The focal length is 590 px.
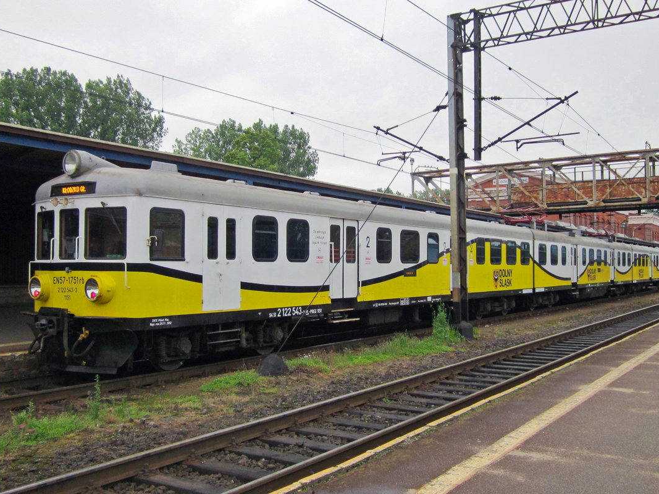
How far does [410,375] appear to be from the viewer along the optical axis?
948 cm

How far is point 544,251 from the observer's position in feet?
72.9

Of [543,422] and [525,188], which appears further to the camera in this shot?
[525,188]

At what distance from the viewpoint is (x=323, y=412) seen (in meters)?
7.03

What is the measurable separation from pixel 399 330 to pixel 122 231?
996 cm

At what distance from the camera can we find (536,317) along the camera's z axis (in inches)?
814

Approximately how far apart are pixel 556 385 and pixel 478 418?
2.54 metres

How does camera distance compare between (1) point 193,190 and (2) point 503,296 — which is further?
(2) point 503,296

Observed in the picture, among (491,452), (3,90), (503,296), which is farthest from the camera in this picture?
(3,90)

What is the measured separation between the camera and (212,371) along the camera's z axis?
9.78m

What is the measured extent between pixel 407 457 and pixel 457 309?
339 inches

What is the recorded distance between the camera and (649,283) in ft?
128

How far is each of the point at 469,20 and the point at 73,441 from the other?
12444mm

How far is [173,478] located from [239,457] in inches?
28.9

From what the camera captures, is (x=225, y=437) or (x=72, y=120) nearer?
(x=225, y=437)

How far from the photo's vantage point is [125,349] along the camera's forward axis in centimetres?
871

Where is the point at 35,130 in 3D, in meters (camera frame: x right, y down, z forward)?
(-5.38, -2.13, 10.69)

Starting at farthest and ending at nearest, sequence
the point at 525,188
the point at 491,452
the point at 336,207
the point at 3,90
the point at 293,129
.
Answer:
the point at 293,129
the point at 3,90
the point at 525,188
the point at 336,207
the point at 491,452

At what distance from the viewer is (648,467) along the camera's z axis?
17.3ft

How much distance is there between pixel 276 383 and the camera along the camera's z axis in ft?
28.9

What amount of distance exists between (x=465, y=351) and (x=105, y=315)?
733 centimetres

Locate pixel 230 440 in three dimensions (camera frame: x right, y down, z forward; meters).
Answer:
(-0.98, 1.93, 5.84)

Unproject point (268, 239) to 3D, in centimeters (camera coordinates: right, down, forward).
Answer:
(-111, -13, 1064)
